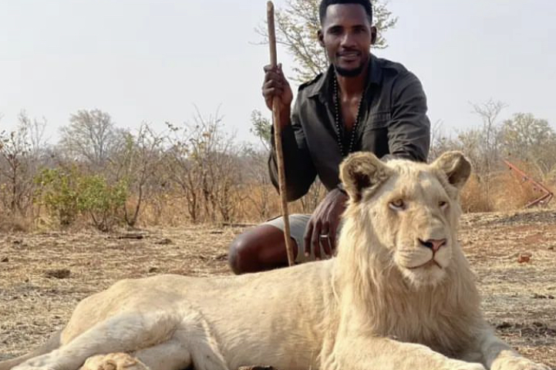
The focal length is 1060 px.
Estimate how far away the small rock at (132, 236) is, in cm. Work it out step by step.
Endpoints: (118, 235), (145, 236)
Physical size ≈ 37.0 cm
Size in the image = √((145 - 118)² + (236 - 235)²) = 27 px
Distance from the camera = focal length · physical size / size in the image = 1060 · 37.0 / 27 = 1452.6 cm
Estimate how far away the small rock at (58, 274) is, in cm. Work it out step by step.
Endpoints: (44, 273), (71, 273)
Physical size ≈ 26.2 cm
Size in the image = 71 - 44 = 27 px
Distance from the camera = focal length · physical size / size in the image = 1060 · 26.2 / 27 = 1028.6 cm
